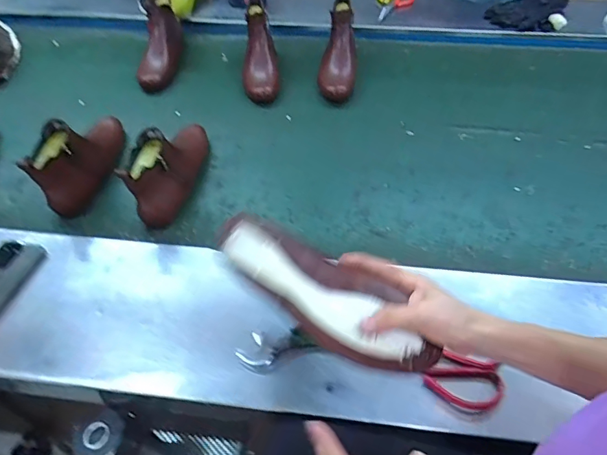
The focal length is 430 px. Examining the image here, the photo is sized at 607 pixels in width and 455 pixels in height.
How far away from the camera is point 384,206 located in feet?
2.570

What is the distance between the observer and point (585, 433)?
24.7cm

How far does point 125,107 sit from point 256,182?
41.2cm

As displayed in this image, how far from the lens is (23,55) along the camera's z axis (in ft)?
3.799

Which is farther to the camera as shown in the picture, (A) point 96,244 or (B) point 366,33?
(B) point 366,33

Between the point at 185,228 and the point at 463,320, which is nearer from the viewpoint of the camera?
the point at 463,320

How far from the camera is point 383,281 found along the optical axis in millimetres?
443

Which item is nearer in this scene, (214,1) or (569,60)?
(569,60)

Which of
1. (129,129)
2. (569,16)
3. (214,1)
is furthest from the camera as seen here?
(214,1)

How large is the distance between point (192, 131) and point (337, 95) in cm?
32.7

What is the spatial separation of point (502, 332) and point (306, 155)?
559 mm

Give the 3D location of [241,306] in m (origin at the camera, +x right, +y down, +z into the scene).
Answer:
(-0.092, 0.116, 0.651)

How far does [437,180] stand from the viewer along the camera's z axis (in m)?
0.807

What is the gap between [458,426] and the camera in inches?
20.94

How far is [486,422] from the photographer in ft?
1.728

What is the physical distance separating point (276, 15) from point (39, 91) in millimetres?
627

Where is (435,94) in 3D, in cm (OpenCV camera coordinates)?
(30.7, -31.0, 97.1)

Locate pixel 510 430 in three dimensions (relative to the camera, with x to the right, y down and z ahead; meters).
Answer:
(0.249, 0.242, 0.516)

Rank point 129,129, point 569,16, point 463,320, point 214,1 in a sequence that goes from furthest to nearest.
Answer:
point 214,1
point 569,16
point 129,129
point 463,320

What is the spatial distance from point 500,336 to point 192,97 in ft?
2.819

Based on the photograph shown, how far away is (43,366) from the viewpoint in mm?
607

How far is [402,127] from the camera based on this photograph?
0.907 metres

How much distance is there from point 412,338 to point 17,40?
1.324 m
